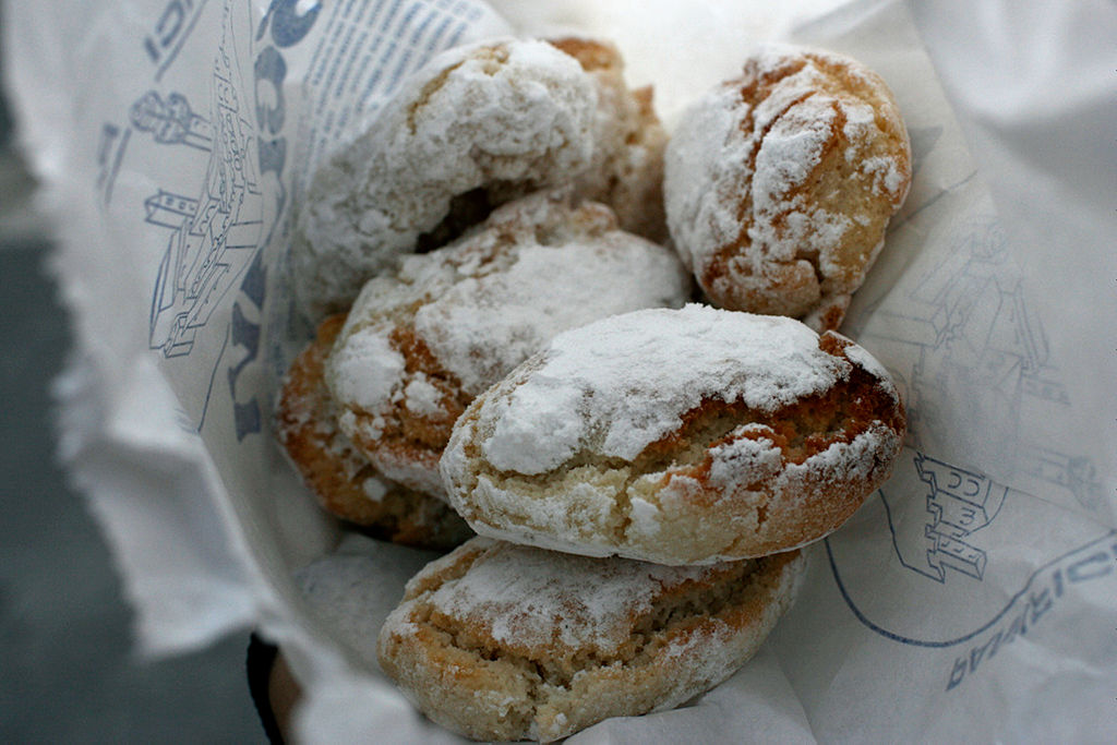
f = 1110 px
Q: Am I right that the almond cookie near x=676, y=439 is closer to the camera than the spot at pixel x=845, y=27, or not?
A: yes
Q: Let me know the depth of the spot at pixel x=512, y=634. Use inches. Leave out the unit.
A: 7
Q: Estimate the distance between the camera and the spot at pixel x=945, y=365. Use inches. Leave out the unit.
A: 7
